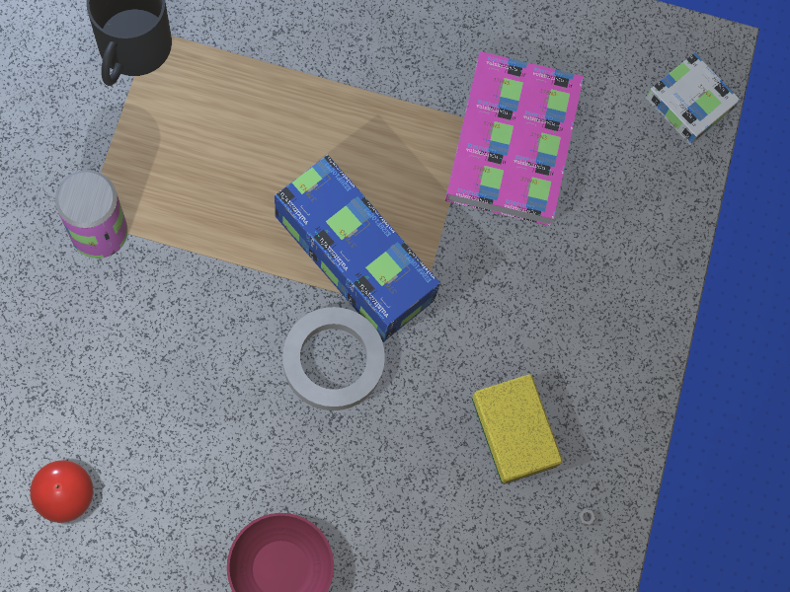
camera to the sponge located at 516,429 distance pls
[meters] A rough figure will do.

1.7 meters

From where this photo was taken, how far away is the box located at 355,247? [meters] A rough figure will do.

1.7 meters

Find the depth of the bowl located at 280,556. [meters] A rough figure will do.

1.6 meters

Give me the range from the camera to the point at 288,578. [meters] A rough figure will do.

1.6 meters

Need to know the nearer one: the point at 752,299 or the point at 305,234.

the point at 305,234

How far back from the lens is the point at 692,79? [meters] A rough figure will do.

1.8 meters

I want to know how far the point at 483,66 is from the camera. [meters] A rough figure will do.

1.8 meters

